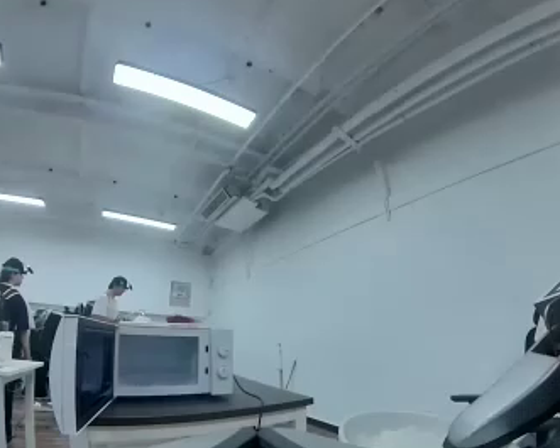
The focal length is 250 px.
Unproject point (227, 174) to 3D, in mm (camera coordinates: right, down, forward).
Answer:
(-685, -665, 3446)

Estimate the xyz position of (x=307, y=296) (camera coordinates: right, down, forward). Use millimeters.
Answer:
(336, 865, 2988)

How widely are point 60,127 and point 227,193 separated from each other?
2463mm

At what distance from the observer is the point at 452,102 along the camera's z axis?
2.228m

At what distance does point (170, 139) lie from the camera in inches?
124.80

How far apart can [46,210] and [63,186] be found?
66.8 centimetres

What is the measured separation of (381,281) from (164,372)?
205.4cm

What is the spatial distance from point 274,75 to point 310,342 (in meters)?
2.987

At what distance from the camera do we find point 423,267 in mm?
2011

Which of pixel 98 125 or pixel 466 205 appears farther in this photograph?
pixel 98 125

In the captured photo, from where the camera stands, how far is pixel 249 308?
388.1 cm

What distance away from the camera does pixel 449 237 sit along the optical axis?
1.922 m

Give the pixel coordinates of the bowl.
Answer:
[406,435]

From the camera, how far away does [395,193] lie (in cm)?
247.2

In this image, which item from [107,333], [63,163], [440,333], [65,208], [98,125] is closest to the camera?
[107,333]

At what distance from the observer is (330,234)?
299.1cm

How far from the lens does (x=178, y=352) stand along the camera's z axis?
804mm

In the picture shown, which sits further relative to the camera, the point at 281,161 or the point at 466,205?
the point at 281,161
